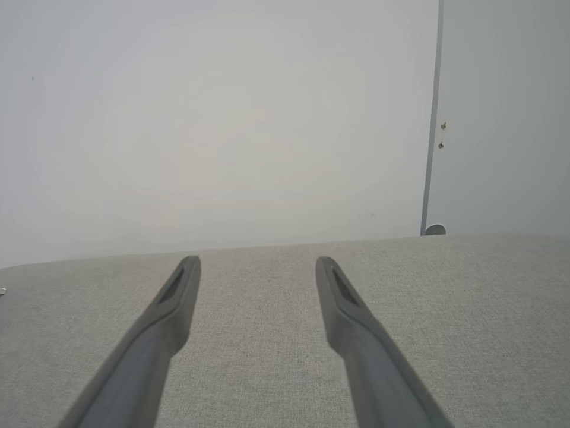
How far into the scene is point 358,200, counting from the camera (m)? ~0.632 m
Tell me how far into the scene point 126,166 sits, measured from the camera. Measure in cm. ~61.3 cm
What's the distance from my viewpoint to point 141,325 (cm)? ~7.3 cm
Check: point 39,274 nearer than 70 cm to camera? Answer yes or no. Yes
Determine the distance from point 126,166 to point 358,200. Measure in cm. ~50.5 cm
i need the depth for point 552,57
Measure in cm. ~52.5 cm
